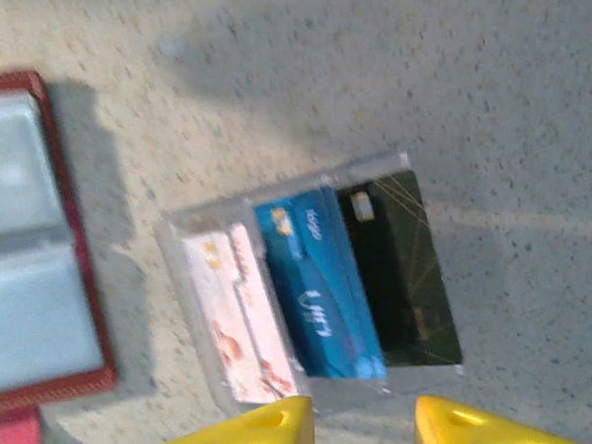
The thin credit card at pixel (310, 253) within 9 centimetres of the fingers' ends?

No.

